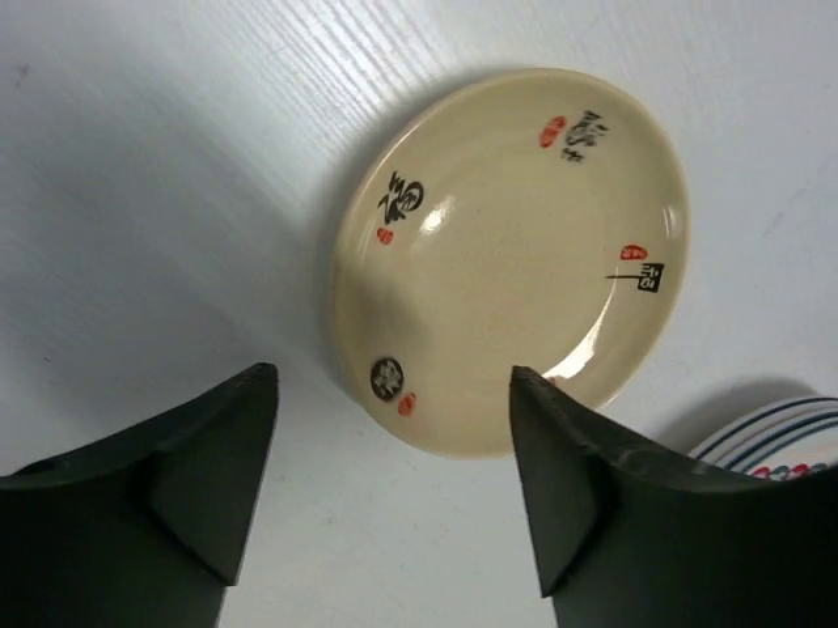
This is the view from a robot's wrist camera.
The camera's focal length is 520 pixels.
Taken left-right from the claw, the cream-white plate at 516,229 is located 47 millimeters right.
